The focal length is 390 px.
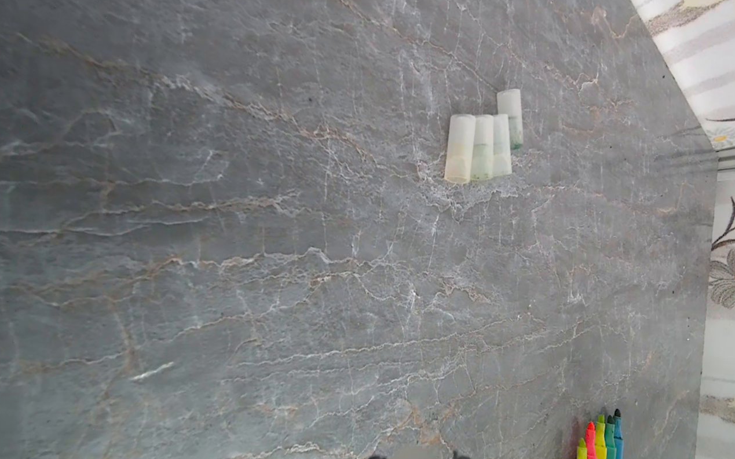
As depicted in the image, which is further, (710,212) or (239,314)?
(710,212)

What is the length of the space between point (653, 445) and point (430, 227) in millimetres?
450

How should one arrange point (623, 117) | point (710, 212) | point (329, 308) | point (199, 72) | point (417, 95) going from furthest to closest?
point (710, 212)
point (623, 117)
point (417, 95)
point (329, 308)
point (199, 72)

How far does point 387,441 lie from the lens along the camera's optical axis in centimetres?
20.2

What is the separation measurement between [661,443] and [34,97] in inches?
25.16

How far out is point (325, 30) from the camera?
0.623 feet

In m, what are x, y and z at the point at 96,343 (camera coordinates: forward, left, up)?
(0.140, 0.088, -0.036)

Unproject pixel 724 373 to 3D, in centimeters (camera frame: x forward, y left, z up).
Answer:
(58.8, -62.5, -23.5)

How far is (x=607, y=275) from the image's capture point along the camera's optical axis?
35.3 cm

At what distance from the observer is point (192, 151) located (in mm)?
157

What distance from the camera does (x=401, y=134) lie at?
213mm

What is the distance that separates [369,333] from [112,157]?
0.408ft

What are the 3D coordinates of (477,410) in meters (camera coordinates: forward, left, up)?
(0.243, -0.073, -0.112)

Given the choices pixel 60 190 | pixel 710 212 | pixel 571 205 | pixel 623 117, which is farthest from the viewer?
pixel 710 212

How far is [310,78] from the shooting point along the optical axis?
185 mm

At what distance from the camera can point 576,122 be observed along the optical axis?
323mm

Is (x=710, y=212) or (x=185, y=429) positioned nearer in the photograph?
(x=185, y=429)

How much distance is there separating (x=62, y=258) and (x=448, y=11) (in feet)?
0.71

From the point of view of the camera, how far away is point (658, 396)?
433mm

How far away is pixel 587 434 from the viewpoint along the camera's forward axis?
31.4cm

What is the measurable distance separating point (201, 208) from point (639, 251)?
1.457 ft

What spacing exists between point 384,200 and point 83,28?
12.7 cm

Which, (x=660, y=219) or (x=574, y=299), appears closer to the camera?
(x=574, y=299)
